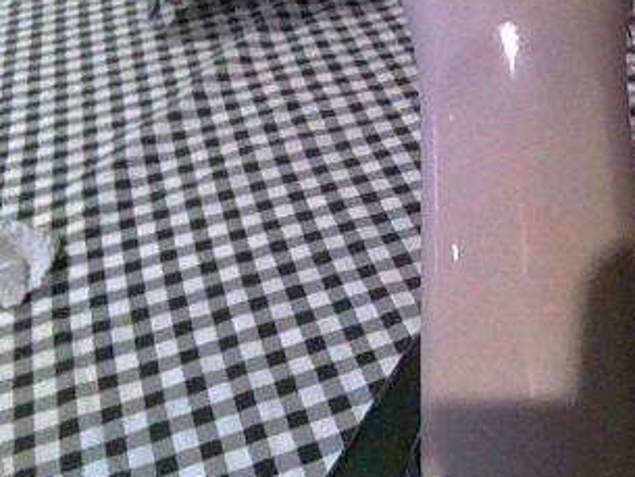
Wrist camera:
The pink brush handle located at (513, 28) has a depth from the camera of 0.085 m.
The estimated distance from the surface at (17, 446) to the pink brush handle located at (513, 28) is 0.399 m.
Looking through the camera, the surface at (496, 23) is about 0.086 m away.
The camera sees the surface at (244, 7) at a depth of 0.751 m.
